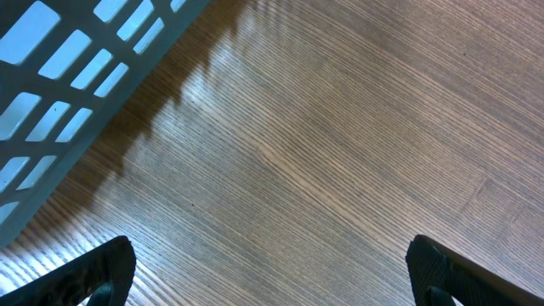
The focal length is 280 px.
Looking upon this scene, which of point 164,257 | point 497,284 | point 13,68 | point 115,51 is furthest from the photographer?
point 164,257

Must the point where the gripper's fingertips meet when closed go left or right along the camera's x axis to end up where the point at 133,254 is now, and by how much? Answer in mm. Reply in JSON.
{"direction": "left", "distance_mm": 49}

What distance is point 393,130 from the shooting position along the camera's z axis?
226 millimetres

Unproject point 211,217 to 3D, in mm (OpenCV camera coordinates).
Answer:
(-49, 50, 218)

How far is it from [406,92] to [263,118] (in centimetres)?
12.1

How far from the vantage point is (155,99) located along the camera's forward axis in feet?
0.73

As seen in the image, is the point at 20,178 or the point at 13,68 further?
the point at 20,178

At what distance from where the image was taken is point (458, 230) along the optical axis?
8.68 inches

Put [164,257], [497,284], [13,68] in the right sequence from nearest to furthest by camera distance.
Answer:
[497,284] → [13,68] → [164,257]

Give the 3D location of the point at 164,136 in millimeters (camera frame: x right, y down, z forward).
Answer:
(-88, -14, 222)

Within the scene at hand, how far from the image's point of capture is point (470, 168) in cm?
22.4

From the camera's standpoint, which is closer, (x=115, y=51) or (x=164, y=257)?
(x=115, y=51)

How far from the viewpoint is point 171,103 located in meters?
0.22

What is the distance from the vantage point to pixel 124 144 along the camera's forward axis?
0.22 metres

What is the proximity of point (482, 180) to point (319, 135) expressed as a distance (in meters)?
0.14

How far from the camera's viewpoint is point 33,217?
0.708ft

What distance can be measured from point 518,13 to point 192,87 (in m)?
0.28

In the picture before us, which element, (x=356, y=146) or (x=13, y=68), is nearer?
(x=13, y=68)

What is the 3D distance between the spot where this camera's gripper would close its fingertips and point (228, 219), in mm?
129

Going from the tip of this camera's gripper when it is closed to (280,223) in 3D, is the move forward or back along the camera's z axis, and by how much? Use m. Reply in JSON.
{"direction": "forward", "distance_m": 0.123}

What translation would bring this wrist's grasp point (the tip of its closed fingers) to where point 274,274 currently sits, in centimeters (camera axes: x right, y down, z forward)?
(0.1, 6.0, 12.0)

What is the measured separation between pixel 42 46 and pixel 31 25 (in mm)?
167

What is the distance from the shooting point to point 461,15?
0.768ft

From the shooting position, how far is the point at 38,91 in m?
0.12

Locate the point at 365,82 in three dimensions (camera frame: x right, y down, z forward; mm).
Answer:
(77, -59, 228)

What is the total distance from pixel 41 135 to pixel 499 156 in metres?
0.33

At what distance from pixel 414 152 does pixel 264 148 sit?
122mm
